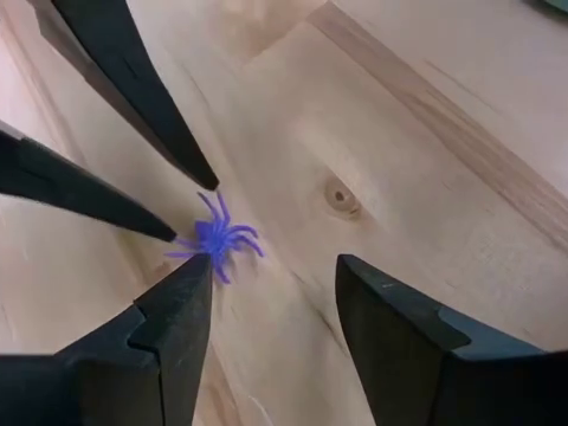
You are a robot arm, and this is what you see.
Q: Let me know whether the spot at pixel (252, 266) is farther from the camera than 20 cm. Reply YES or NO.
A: NO.
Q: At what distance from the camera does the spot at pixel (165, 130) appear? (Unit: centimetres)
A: 10.9
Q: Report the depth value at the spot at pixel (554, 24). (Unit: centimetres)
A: 13.1
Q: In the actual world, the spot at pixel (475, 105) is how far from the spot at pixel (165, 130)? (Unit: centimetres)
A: 9.8
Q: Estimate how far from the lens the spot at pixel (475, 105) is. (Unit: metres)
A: 0.129
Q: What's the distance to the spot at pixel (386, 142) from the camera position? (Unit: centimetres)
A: 13.1
